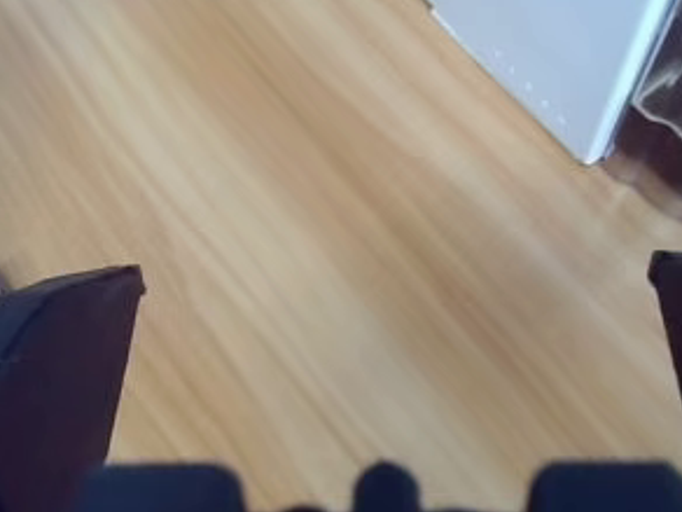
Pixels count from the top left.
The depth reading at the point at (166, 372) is 35.3 centimetres.
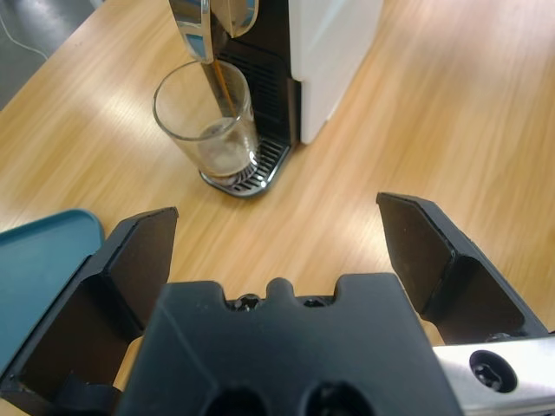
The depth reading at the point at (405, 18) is 33.7 centimetres.
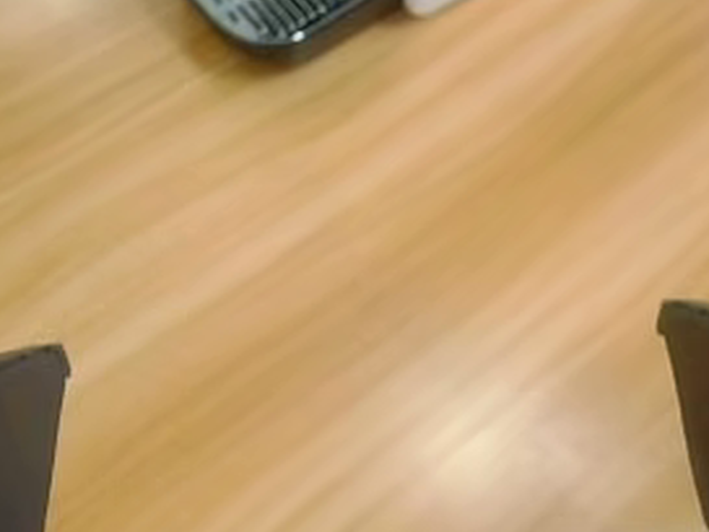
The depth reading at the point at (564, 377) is 35.0 centimetres.
